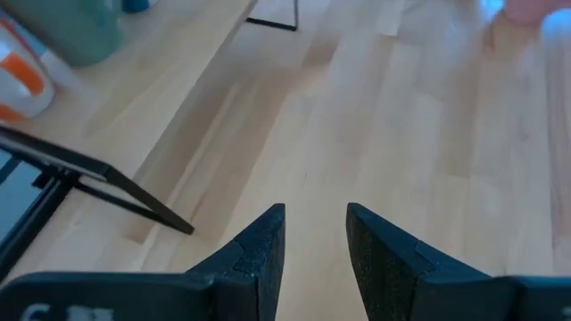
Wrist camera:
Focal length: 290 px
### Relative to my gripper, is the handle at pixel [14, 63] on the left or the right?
left

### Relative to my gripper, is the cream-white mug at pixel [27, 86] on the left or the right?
left

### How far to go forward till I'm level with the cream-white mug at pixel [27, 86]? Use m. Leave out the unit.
0.155

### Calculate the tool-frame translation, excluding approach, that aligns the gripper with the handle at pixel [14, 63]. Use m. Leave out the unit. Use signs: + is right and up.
[-0.226, 0.052]

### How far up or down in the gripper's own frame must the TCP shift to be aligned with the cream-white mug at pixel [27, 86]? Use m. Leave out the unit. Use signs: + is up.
0.034

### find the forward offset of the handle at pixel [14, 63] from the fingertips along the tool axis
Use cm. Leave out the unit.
14.2

